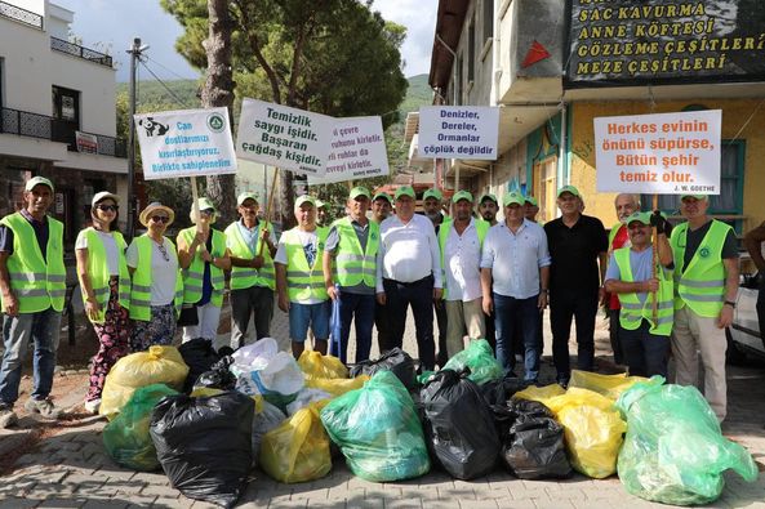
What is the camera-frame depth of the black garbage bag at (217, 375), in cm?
471.5
